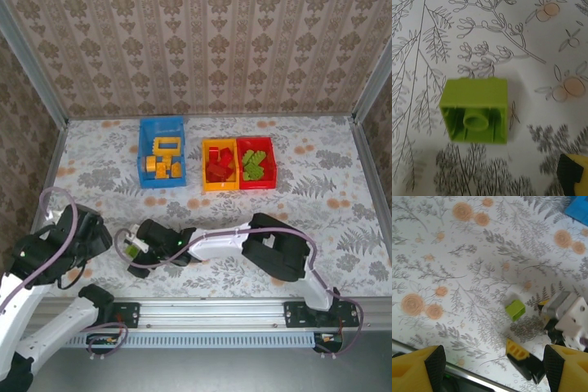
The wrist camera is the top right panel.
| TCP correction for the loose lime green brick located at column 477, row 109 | right: 2 mm and up: 26 mm |
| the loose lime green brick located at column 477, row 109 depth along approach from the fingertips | 9 mm |
